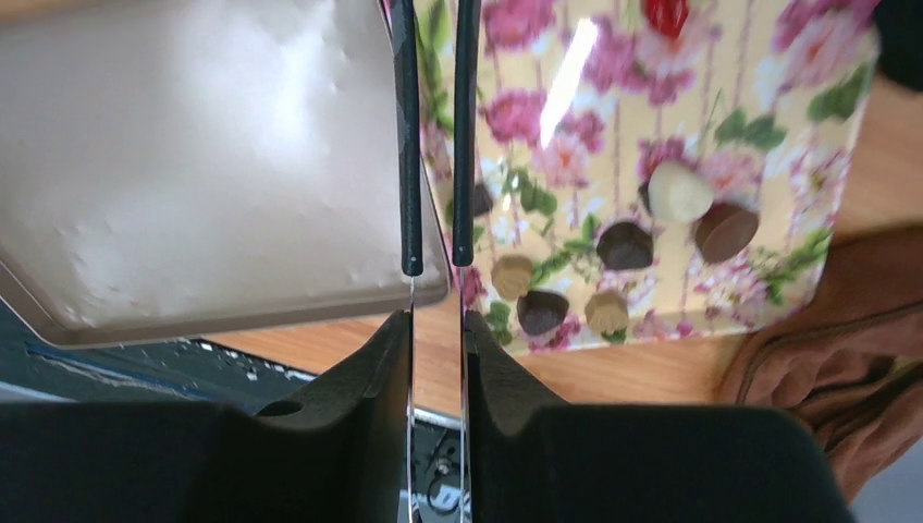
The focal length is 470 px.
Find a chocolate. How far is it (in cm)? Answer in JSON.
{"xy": [626, 244], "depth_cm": 26.8}
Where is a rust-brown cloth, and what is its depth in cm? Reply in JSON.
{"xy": [863, 376], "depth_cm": 32.0}
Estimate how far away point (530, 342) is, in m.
0.321
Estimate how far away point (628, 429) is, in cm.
3.2
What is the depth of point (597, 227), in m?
0.279
